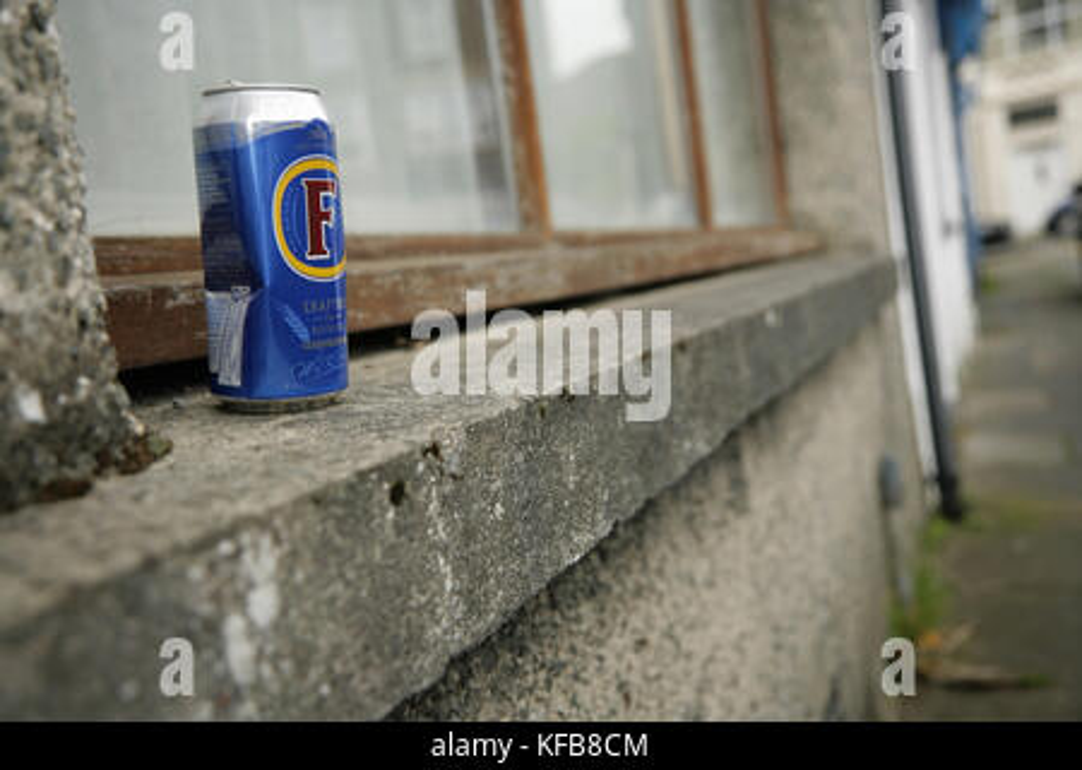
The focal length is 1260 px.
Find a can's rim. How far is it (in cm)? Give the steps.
Location: (258, 87)
Edge pixels: (203, 92), (316, 87)
Size in the image = sqrt((316 - 203)^2 + (92 - 87)^2) = 113 px
Physical size ≈ 5.2 cm
Distance from the camera = focal length * physical size / size in the image = 1260 * 5.2 / 113 = 58.0 cm
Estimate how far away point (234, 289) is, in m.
0.593
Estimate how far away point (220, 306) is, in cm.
60.2
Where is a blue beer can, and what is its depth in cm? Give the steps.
Location: (272, 246)
Edge pixels: (260, 85), (282, 407)
Size in the image = sqrt((282 - 260)^2 + (407 - 85)^2) = 323 px
Physical size ≈ 15.2 cm
Distance from the camera = focal length * physical size / size in the image = 1260 * 15.2 / 323 = 59.3 cm
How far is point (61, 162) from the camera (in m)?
0.493
